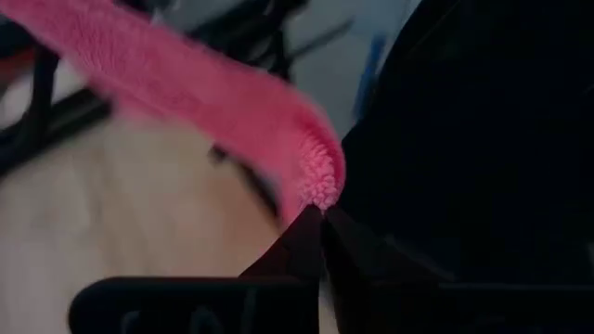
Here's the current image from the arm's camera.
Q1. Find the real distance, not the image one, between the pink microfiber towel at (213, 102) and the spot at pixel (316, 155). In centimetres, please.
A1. ~5.6 cm.

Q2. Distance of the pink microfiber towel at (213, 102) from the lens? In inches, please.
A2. ~5.6 in.

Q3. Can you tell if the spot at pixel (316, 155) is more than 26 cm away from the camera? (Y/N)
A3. N.

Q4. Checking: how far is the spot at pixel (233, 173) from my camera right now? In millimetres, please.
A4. ~419 mm.

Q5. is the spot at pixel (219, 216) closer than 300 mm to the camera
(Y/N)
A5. N.

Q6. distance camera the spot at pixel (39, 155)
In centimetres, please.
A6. ~46.3 cm.

